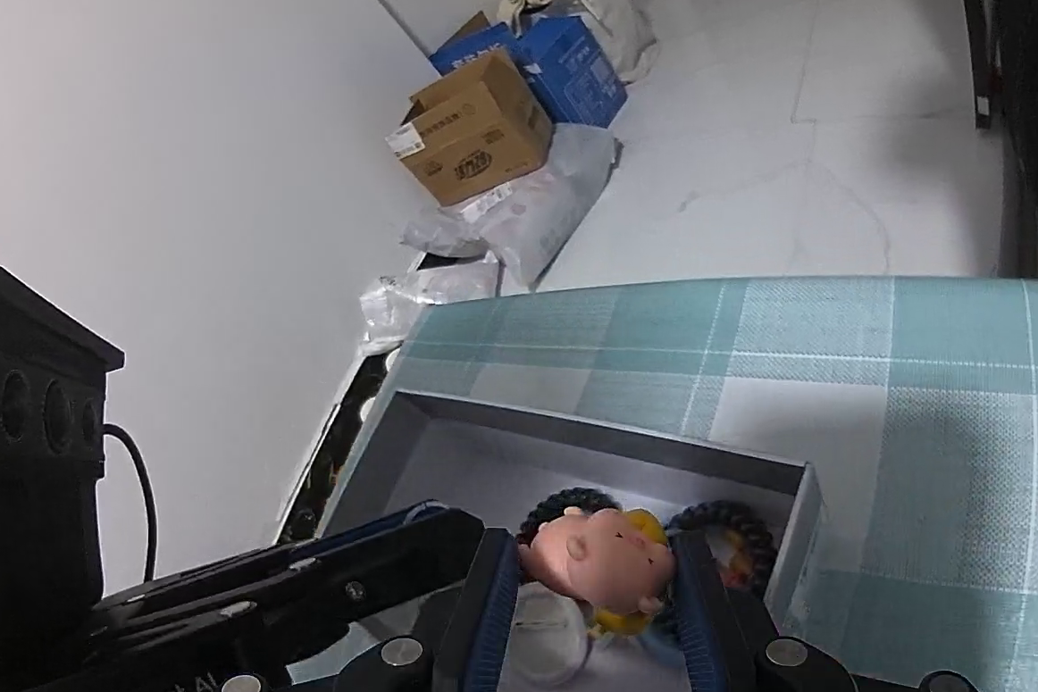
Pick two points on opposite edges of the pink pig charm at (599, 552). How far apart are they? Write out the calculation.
Actual size ≈ 2.0 cm
Opposite edges: (582, 600), (615, 510)
Apparent size = sqrt((615 - 582)^2 + (600 - 510)^2) = 96 px
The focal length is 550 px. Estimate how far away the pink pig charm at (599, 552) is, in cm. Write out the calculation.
Distance = focal length * actual size / apparent size = 550 * 2.0 / 96 = 11.5 cm
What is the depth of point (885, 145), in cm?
80.3
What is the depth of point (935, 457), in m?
0.17
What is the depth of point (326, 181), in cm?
94.1
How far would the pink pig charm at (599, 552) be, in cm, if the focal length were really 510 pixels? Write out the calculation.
Distance = focal length * actual size / apparent size = 510 * 2.0 / 96 = 10.6 cm
